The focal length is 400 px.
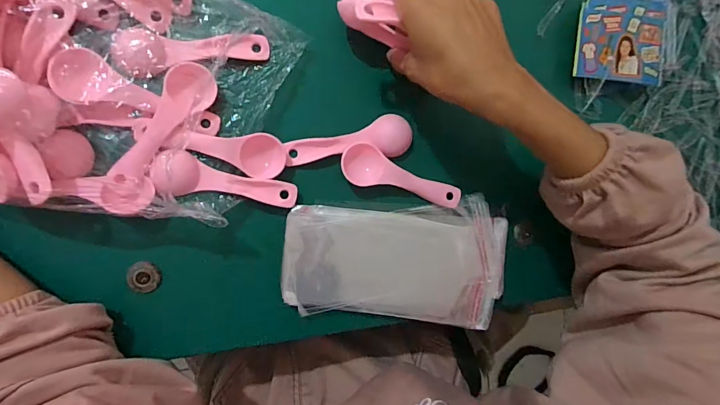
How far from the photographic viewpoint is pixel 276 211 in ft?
1.08

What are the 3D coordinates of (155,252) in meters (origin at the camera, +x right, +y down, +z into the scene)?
(-0.166, 0.040, 0.323)

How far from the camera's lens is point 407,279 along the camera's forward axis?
358mm

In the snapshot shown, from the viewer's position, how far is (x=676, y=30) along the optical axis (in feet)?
1.32

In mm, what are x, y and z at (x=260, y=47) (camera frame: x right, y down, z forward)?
(-81, -127, 324)

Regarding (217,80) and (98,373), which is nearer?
(98,373)

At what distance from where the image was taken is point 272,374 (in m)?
0.43

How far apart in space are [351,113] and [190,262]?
0.19 meters

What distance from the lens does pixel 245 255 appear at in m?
0.34

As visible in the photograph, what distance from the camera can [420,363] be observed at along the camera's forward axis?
456 mm

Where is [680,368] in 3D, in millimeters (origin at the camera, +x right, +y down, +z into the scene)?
(197, 102, 244)

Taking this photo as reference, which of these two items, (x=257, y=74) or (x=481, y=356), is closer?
(x=257, y=74)

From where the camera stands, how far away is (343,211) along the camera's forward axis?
1.117ft

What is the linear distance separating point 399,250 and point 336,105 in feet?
0.46

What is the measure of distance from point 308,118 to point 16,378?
0.851ft

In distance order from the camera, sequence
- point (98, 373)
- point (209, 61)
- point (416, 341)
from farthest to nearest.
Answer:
1. point (416, 341)
2. point (209, 61)
3. point (98, 373)

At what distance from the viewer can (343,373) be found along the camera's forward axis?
1.395ft

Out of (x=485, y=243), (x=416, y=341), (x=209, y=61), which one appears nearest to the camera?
(x=209, y=61)

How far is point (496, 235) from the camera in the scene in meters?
0.36

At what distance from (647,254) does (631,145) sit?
3.18 inches

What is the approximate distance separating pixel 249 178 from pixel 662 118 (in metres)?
0.42

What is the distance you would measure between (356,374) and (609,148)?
0.32m

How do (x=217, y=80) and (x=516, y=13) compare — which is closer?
(x=217, y=80)
